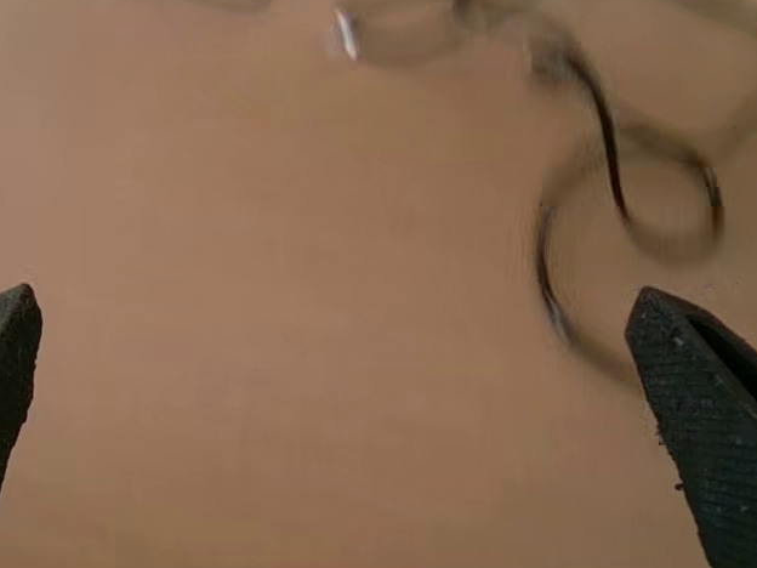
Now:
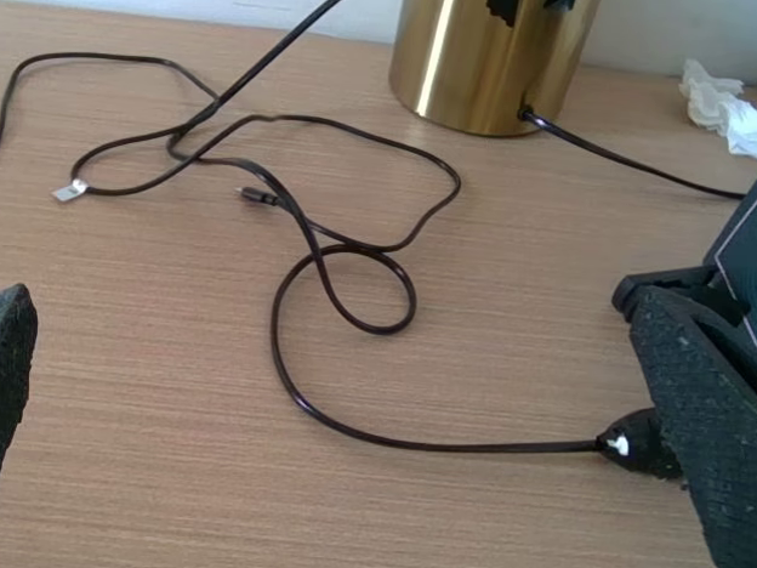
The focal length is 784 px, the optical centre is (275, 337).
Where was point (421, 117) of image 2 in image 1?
out of view
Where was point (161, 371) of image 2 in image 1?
[413, 263]
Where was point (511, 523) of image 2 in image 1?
out of view
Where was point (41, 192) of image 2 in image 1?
[307, 37]
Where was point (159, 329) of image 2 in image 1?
[416, 213]
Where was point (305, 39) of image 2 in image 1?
out of view
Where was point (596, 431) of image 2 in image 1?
out of view
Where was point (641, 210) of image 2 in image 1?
out of view
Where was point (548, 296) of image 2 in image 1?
out of view
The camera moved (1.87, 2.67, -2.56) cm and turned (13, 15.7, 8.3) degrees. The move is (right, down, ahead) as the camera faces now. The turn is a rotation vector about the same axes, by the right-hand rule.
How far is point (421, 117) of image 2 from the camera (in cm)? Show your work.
In image 1: out of view, so can't triangulate
Depth ≈ 50.6 cm
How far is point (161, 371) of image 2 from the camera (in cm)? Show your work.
In image 1: (413, 263)
Lens distortion: small
Corrected for the turn = (413, 263) rotated by (-13, -15.7, -8.3) degrees = (197, 439)
Disparity in y = 439 - 371 = 68 px
Pixels from centre = 439 - 337 = 102 px
Depth = (focal length * move down - pixels from centre * move ahead) / disparity = (784 * 2.67 - 102 * (-2.56)) / 68 = (2093.28 - (-261.12)) / 68 = 2354.4 / 68 = 34.6 cm
